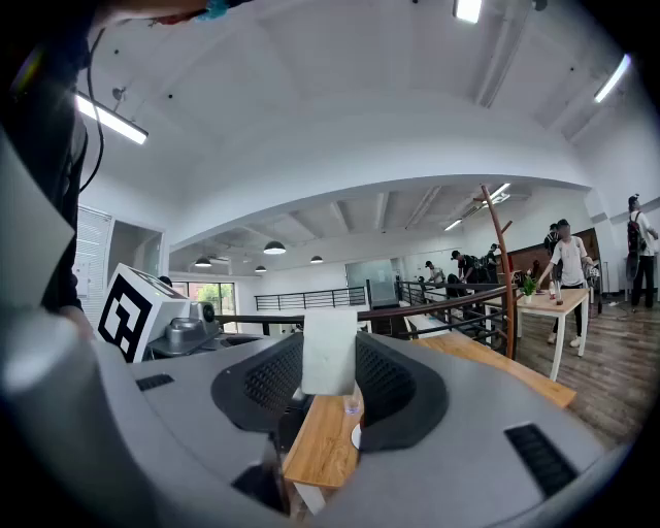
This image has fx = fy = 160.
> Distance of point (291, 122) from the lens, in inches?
Point (291, 122) sits 63.1 in from the camera.
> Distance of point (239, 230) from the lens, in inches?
Point (239, 230) sits 182.4 in from the camera.
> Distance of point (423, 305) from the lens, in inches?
Point (423, 305) sits 46.8 in from the camera.
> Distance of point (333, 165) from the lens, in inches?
Point (333, 165) sits 56.5 in from the camera.
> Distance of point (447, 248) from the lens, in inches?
Point (447, 248) sits 211.5 in from the camera.
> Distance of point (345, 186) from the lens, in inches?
Point (345, 186) sits 54.1 in from the camera.
